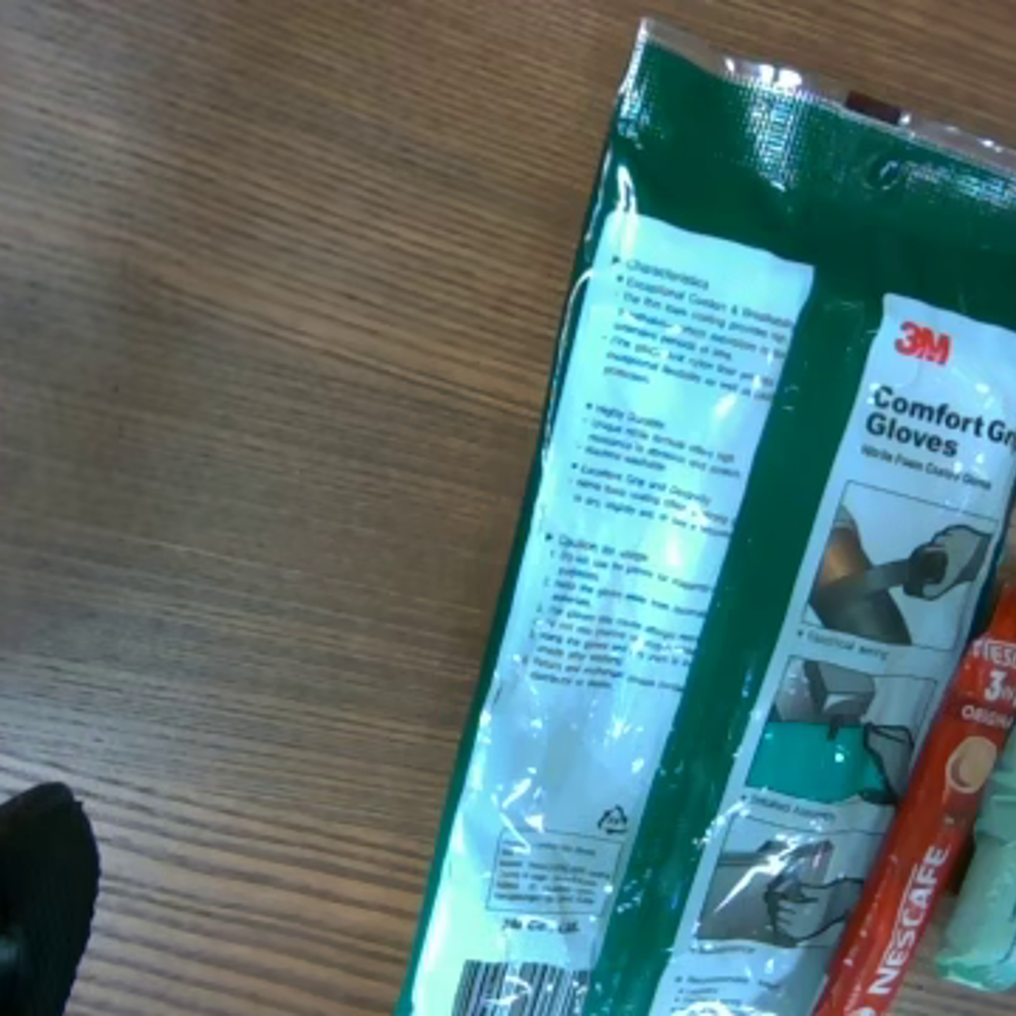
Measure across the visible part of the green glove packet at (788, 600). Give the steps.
Real span ~ 12.7 cm
Opposite edges: (520, 517), (962, 655)
Span in pixels = sqrt((962 - 520)**2 + (655 - 517)**2) = 463 px
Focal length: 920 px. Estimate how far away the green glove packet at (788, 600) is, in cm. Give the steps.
Depth = focal length * real span / span in pixels = 920 * 12.7 / 463 = 25.2 cm
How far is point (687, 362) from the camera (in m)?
0.222
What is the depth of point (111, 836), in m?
0.240
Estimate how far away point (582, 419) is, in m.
0.223
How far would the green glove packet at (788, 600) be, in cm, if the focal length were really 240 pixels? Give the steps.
Depth = focal length * real span / span in pixels = 240 * 12.7 / 463 = 6.6 cm
